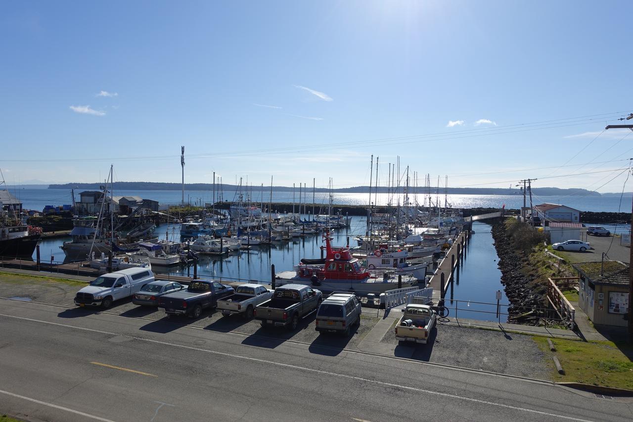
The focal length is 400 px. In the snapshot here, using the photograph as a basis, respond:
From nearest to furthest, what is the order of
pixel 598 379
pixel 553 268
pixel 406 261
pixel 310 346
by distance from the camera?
pixel 598 379 → pixel 310 346 → pixel 553 268 → pixel 406 261

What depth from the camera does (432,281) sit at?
37000mm

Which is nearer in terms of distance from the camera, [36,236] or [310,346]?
[310,346]

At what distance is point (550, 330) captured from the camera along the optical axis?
18.8 metres

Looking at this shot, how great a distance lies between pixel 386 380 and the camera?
13266mm

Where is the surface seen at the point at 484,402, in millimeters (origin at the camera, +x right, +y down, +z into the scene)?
(4942, 5631, 11773)

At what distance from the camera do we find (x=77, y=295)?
21391 millimetres

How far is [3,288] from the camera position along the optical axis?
2698 cm

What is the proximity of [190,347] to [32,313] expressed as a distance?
421 inches

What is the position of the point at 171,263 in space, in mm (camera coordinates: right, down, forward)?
(-18916, 6832, 52281)

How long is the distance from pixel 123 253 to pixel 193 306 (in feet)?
125

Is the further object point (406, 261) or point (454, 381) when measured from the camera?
point (406, 261)

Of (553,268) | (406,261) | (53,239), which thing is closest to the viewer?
(553,268)

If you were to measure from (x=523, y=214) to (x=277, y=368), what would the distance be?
241 ft

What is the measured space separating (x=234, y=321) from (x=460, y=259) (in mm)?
49182

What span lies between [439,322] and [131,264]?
33329mm

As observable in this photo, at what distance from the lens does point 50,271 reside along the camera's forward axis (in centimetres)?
3678

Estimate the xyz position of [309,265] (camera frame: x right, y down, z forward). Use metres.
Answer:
(-0.53, 4.33, 31.92)

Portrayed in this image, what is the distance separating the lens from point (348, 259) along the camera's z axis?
94.8 ft

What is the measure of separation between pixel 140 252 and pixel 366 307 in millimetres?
38432

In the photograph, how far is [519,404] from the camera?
11758mm

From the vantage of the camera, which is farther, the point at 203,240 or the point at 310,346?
the point at 203,240

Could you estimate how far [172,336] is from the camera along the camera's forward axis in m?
17.5
